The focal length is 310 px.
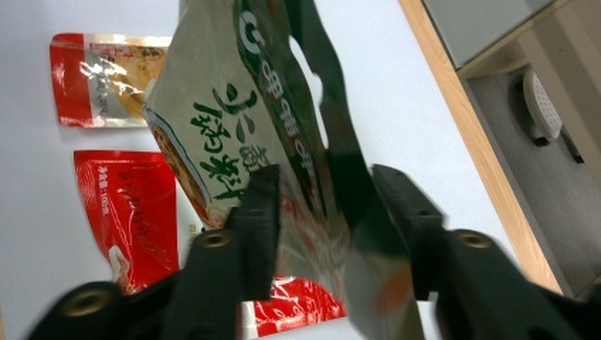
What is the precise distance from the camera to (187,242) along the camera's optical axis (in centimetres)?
23.5

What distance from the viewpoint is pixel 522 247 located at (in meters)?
0.432

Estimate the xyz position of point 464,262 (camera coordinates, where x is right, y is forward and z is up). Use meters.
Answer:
(0.033, 0.061, -0.019)

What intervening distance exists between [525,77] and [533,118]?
0.765 ft

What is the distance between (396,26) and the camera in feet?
1.461

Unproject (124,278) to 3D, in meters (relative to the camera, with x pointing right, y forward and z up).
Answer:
(-0.118, 0.205, -0.073)

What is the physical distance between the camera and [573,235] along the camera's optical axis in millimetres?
1464

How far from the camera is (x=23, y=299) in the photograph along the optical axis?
197 mm

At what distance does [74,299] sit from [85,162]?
0.201 m

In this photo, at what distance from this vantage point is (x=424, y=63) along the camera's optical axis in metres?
0.444

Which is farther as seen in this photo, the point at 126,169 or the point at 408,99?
the point at 408,99

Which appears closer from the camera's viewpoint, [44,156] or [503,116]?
[44,156]

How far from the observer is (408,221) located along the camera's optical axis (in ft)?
0.241

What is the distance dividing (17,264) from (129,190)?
8.1 centimetres

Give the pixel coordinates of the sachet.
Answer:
(234, 119)

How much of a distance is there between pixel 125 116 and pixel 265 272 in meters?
0.227

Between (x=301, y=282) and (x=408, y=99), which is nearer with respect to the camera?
(x=301, y=282)

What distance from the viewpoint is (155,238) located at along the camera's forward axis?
0.721 ft
